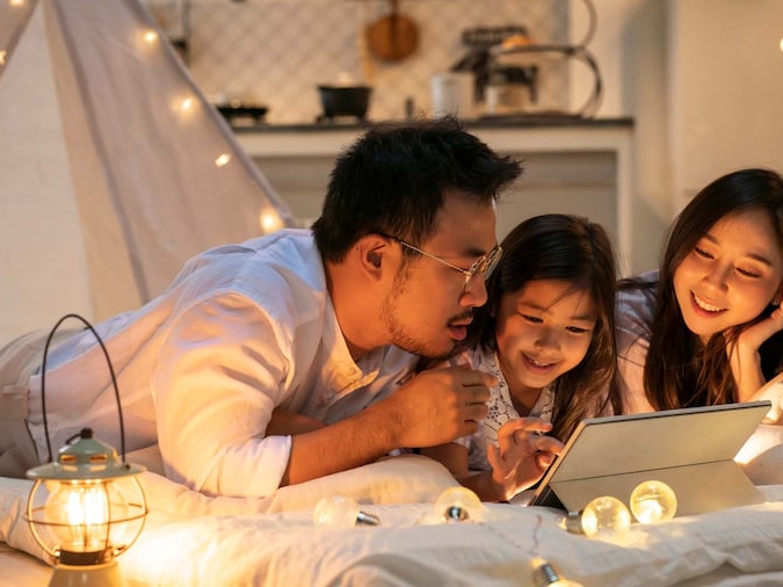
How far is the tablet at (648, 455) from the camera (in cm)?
162.9
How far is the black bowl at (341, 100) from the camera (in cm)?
449.2
